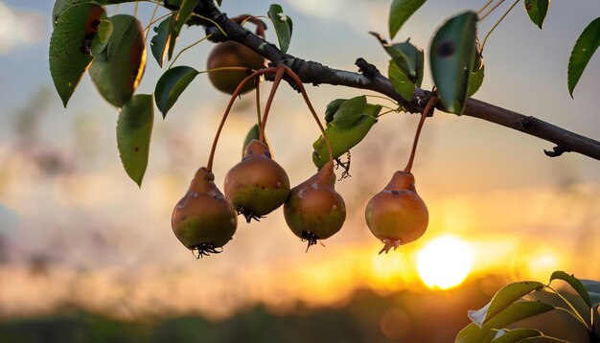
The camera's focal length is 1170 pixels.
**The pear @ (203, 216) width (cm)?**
4cm, roughly.

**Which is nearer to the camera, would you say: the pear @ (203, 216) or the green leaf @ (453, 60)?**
The green leaf is nearer the lens.

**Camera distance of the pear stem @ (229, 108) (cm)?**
I'd estimate 66cm.

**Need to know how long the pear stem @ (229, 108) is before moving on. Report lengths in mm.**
I'd put the pear stem @ (229, 108) at 64mm.

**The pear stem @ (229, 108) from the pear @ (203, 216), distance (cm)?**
That's roughly 6cm.

